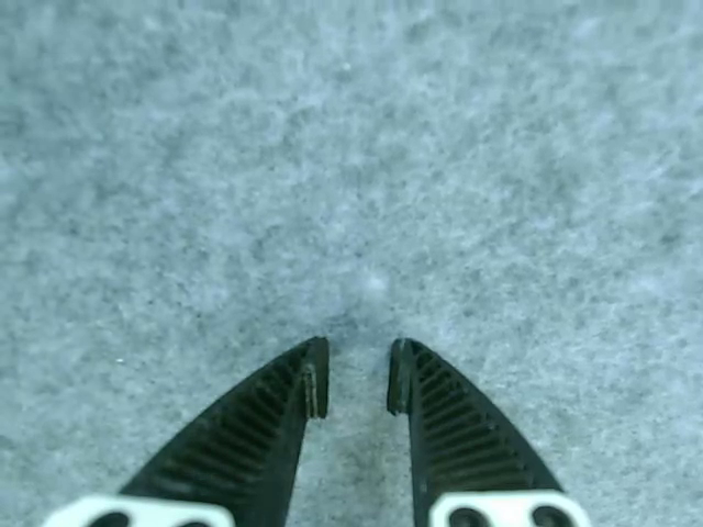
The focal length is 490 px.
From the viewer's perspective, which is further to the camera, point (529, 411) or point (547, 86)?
point (529, 411)

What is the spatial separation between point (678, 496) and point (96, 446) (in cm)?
16.4

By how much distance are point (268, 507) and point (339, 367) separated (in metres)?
0.05

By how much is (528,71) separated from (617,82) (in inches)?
0.69

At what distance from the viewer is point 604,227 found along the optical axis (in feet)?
0.36

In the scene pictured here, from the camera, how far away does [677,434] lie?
5.17 inches

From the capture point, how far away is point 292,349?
0.11 metres

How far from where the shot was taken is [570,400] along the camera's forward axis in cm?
12.7

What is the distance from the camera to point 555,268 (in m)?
0.11

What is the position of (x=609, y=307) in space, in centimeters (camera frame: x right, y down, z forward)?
(5.7, 1.0, 11.7)

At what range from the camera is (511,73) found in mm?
95

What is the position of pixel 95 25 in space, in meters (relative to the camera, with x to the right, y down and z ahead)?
(-0.052, -0.046, 0.095)

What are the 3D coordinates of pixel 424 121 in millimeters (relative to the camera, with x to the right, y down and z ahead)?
(12, -29, 99)

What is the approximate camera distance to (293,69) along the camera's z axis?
9.7 centimetres

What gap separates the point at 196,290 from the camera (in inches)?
4.60

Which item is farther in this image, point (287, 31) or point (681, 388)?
point (681, 388)

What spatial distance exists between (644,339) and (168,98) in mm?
120

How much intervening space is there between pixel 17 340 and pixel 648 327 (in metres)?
0.15

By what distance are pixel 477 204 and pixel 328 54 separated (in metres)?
0.04

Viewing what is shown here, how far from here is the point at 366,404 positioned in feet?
0.43

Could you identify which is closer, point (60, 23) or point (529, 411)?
point (60, 23)
